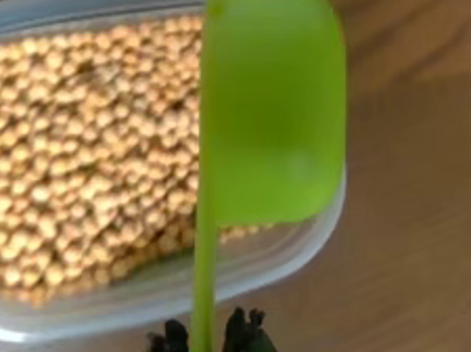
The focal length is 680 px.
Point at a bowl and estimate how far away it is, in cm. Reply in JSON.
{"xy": [84, 7], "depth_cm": 24.2}
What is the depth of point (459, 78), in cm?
35.9
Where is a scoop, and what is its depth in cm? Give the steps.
Location: (275, 59)
Opposite edges: (200, 180), (338, 185)
Size in pixels = √((338 − 200)² + (185 − 180)²) = 138 px
Real size ≈ 2.2 cm
Distance from the camera = focal length × real size / size in pixels = 680 × 2.2 / 138 = 10.8 cm
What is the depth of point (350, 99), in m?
0.342
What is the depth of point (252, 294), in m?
0.334
